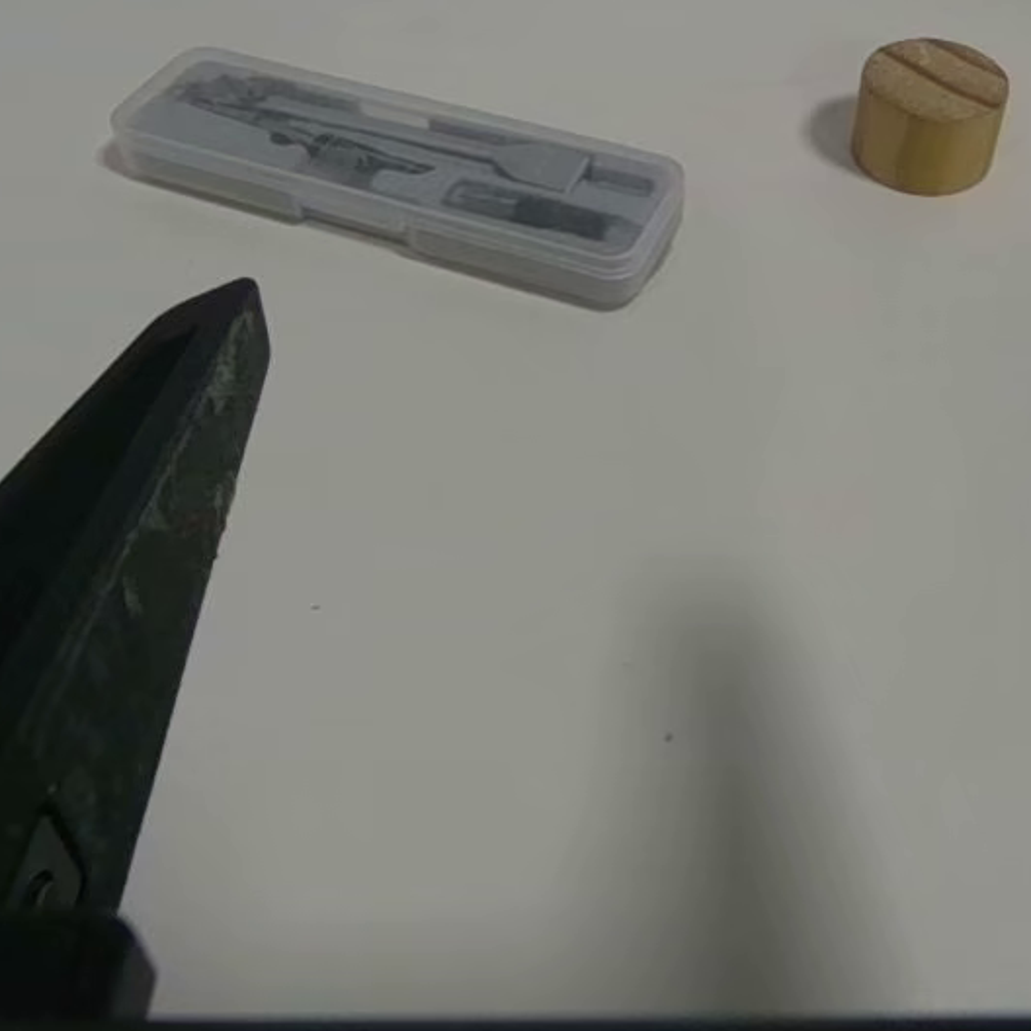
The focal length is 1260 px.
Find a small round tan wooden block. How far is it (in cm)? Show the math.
Position in the image: (930, 90)
Edge pixels: (915, 191), (942, 42)
Size in pixels = sqrt((942 - 915)^2 + (191 - 42)^2) = 151 px
True size ≈ 3.4 cm
Distance from the camera = focal length * true size / size in pixels = 1260 * 3.4 / 151 = 28.4 cm
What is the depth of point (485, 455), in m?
0.230
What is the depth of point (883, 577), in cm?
21.2
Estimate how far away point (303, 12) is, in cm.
33.5
